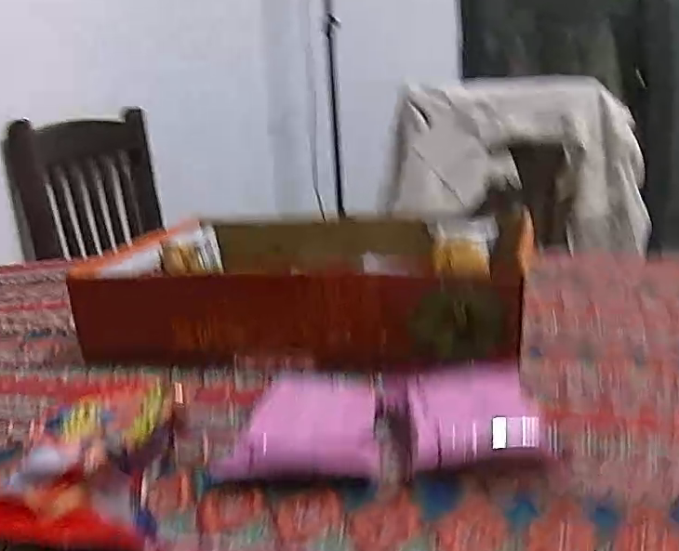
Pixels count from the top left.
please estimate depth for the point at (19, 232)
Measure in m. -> 1.090 m
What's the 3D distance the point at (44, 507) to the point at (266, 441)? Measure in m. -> 0.104 m
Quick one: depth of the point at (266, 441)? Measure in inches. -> 12.0 in
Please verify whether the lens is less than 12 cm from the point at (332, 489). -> nope
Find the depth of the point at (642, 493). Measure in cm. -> 27.3 cm
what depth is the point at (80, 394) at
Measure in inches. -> 17.2 in
